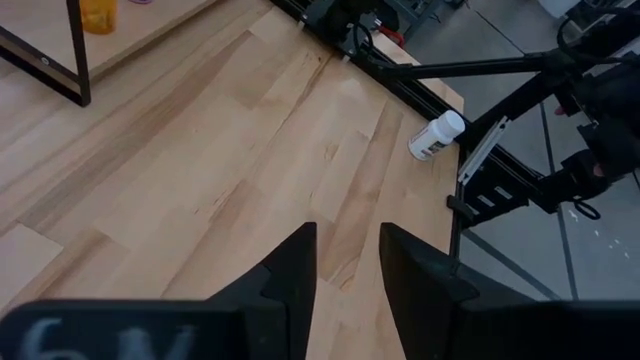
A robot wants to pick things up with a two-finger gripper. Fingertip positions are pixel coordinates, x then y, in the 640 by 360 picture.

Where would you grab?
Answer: [[430, 116], [454, 145]]

